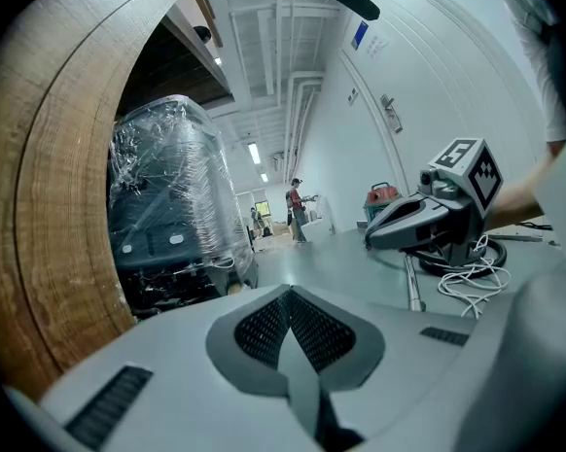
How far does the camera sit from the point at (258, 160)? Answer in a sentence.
Measured from the camera, the point at (258, 160) is 4.12 m away.
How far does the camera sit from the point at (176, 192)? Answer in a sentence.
Measured from the camera, the point at (176, 192) is 0.48 m away.
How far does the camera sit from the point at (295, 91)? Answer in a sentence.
Measured from the camera, the point at (295, 91) is 1.81 m away.
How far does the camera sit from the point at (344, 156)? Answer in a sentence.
Measured from the camera, the point at (344, 156) is 1.82 m away.
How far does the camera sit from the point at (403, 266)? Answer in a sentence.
Measured from the camera, the point at (403, 266) is 0.62 m away.
